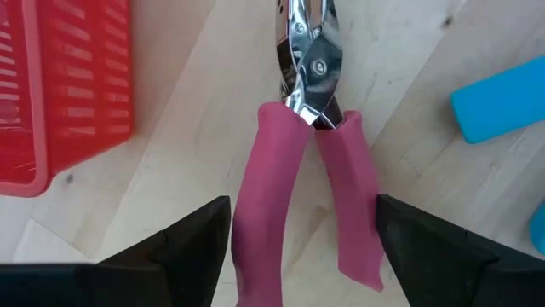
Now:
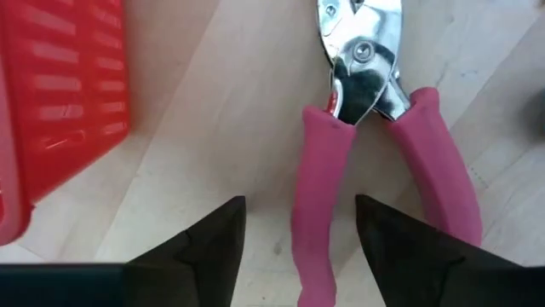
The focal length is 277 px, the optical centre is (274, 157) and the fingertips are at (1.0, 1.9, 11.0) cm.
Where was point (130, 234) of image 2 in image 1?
[132, 221]
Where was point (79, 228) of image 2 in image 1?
[92, 215]
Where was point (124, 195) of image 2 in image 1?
[128, 186]
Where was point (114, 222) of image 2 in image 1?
[119, 209]
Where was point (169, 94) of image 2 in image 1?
[163, 102]
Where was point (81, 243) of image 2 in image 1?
[92, 229]
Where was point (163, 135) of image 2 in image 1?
[159, 136]
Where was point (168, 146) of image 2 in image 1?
[163, 147]
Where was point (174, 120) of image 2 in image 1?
[168, 124]
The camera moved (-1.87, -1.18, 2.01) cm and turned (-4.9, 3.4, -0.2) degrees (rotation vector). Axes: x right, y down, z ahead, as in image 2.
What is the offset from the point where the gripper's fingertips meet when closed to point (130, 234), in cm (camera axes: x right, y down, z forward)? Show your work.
In image 1: (132, 221)
Lens distortion: small
Corrected for the turn = (132, 221) rotated by (4.9, -3.4, 0.2) degrees = (113, 198)
Parallax in y = 198 − 234 = -36 px
Pixels from centre = 198 − 157 = 41 px
Depth = (focal length × move down − pixels from centre × move ahead) ÷ parallax = (277 × (-1.18) − 41 × 2.01) ÷ (-36) = (-326.86 − 82.41) ÷ (-36) = -409.27 ÷ (-36) = 11.4 cm
Right of the camera = (x − centre x) × depth ÷ focal length = (130 − 274) × 11.4 ÷ 277 = -5.9 cm
Down from the camera = (y − centre y) × depth ÷ focal length = (234 − 157) × 11.4 ÷ 277 = 3.2 cm
Offset = (right, down, depth) − fingertips = (-5.9, 3.2, 11.4) − (1.0, 1.9, 11.0) = (-6.9, 1.3, 0.4) cm
Between the fingers? no
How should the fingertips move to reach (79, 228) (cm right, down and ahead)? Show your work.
In image 1: (92, 215)
Lens distortion: small
Corrected for the turn = (92, 215) rotated by (4.9, -3.4, 0.2) degrees = (70, 192)
Parallax in y = 192 − 228 = -36 px
Pixels from centre = 192 − 157 = 35 px
Depth = (focal length × move down − pixels from centre × move ahead) ÷ parallax = (277 × (-1.18) − 35 × 2.01) ÷ (-36) = (-326.86 − 70.35) ÷ (-36) = -397.21 ÷ (-36) = 11.0 cm
Right of the camera ≈ -7.9 cm
Down from the camera ≈ 2.9 cm
Offset = (right, down, depth) − fingertips = (-7.9, 2.9, 11.0) − (1.0, 1.9, 11.0) = (-8.9, 1.0, 0.0) cm
Between the fingers? no
